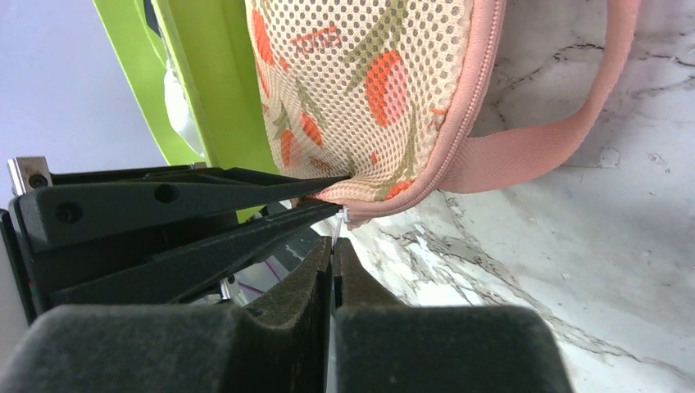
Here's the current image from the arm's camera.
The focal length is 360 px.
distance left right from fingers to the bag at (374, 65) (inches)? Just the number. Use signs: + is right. 0.6
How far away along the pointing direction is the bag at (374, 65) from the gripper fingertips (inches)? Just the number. 1.3
